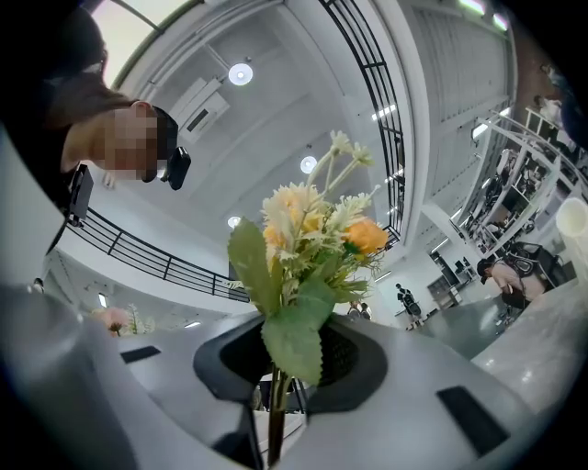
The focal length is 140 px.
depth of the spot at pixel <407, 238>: 135 inches.
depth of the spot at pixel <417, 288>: 144 inches.
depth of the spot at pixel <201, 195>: 167 inches.
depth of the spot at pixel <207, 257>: 176 inches.
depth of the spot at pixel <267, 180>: 183 inches.
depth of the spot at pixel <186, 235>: 167 inches.
